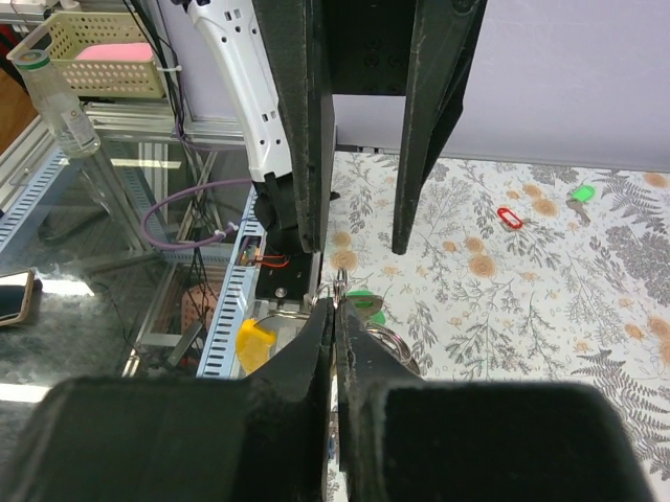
For this image, determine the depth of point <71, 273>. Give it in inches. Number only.
=> 22.6
By how much does the camera's distance to point <141, 52> exceed its distance to point <292, 245>, in inches? Number only.
=> 10.8
Give me the range from the camera to point <243, 297>. Give it in inches. Number only.
=> 21.8
distance camera point <198, 235>
Give it in inches. Number only.
=> 24.5
Report the depth value at point <62, 365>. Give it in inches. Number only.
=> 19.2
Distance of point <198, 235> relative to point <71, 273>, in inches? Number only.
=> 7.1
Range to point <416, 180>, in inches? Number only.
=> 5.2
